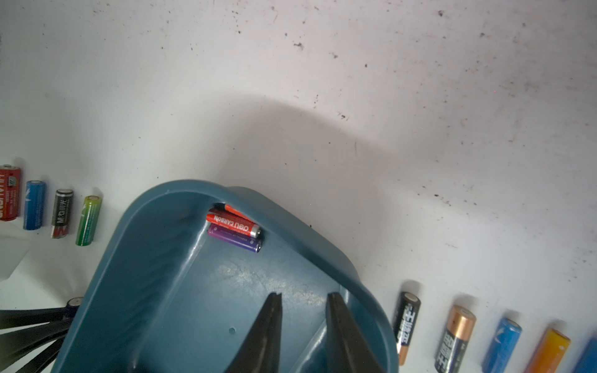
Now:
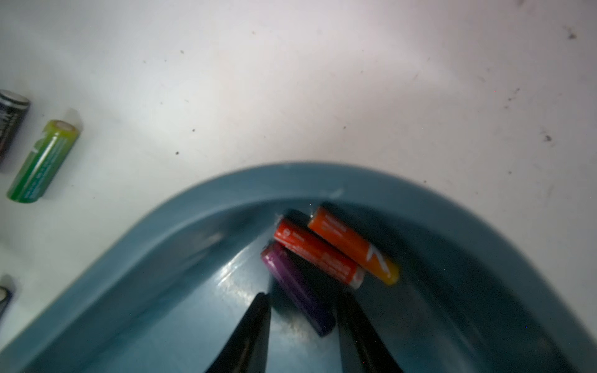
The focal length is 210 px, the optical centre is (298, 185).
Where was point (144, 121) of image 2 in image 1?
[131, 181]
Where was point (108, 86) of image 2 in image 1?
[109, 169]
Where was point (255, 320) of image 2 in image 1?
on the gripper
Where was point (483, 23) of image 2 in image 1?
[286, 67]
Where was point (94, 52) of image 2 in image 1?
[97, 154]
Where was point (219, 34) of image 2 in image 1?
[154, 122]
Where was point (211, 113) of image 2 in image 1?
[163, 165]
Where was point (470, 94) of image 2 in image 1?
[293, 106]
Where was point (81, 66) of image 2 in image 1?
[93, 163]
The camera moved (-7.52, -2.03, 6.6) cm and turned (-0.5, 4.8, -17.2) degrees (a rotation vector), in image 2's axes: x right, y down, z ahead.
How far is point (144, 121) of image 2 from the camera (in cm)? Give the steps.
In image 1: (131, 181)
Lens distortion: small
With the camera's turn undone = (131, 181) rotated by (0.5, -4.8, 17.2) degrees = (110, 123)
Parallax in x = 110 - 144 = -34 px
Pixels from centre = 110 - 298 = -188 px
Depth = (focal length · move right - pixels from centre · move ahead) / parallax = (210 · (-7.52) - (-188) · 6.6) / (-34) = (-1579.2 - (-1240.8)) / (-34) = -338.4 / (-34) = 10.0 cm
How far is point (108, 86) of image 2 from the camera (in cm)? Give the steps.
In image 1: (109, 169)
Lens distortion: small
With the camera's turn undone = (109, 169) rotated by (0.5, -4.8, 17.2) degrees = (89, 103)
Parallax in x = 89 - 108 = -19 px
Pixels from centre = 89 - 298 = -209 px
Depth = (focal length · move right - pixels from centre · move ahead) / parallax = (210 · (-7.52) - (-209) · 6.6) / (-19) = (-1579.2 - (-1379.4)) / (-19) = -199.8 / (-19) = 10.5 cm
